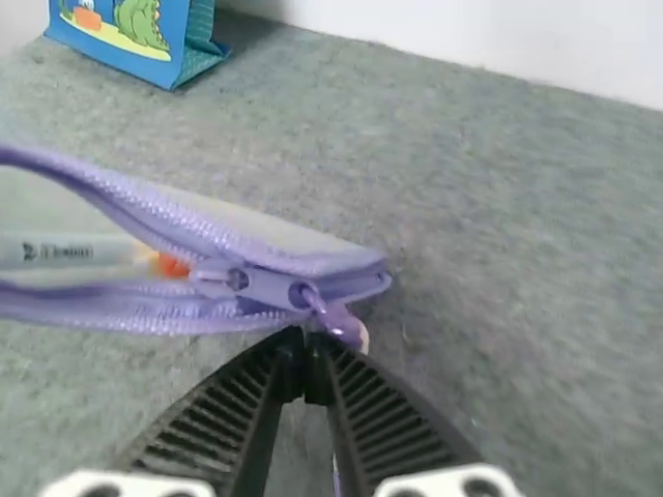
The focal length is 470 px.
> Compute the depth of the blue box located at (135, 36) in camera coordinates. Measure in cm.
43.9 cm, roughly.
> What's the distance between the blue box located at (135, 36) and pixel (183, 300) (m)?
It comes to 0.410 m.
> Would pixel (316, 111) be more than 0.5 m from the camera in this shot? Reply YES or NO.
NO
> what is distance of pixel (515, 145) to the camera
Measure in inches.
Roughly 14.0 in.
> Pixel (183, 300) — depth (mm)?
Somewhere near 123 mm.
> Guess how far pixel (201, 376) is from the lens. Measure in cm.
26.8 cm, roughly.
